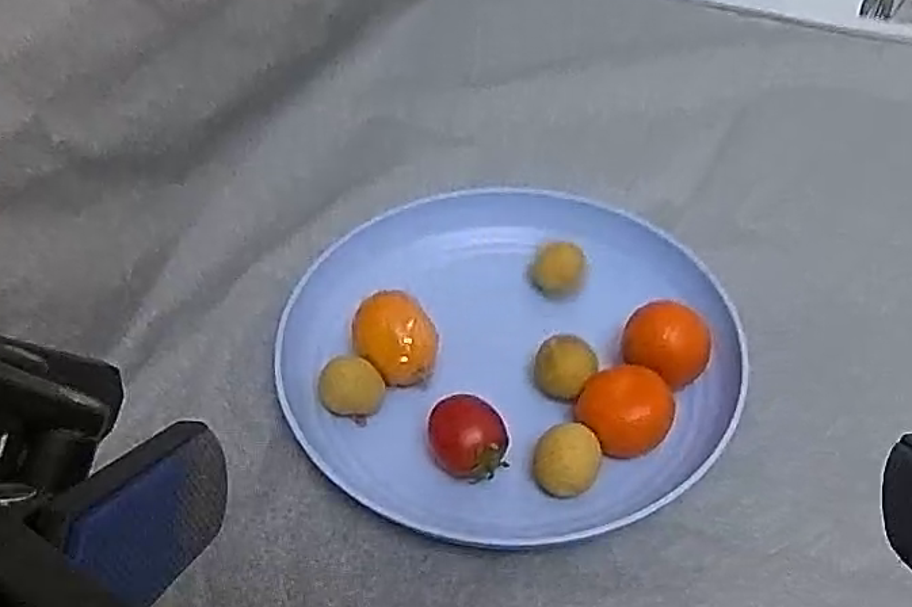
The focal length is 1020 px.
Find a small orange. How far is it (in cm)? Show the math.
Position in the image: (629, 411)
Edges: (598, 373), (656, 444)
Apparent size = sqrt((656 - 598)^2 + (444 - 373)^2) = 92 px
True size ≈ 3.6 cm
Depth = focal length * true size / apparent size = 1020 * 3.6 / 92 = 39.9 cm
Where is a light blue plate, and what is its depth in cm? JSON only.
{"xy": [464, 251], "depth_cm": 47.2}
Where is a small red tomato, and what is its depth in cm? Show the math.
Position in the image: (470, 441)
Edges: (467, 394), (467, 480)
Apparent size = 480 - 394 = 86 px
True size ≈ 3.3 cm
Depth = focal length * true size / apparent size = 1020 * 3.3 / 86 = 39.1 cm
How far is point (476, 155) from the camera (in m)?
0.54
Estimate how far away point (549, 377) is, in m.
0.41
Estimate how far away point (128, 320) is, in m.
0.43
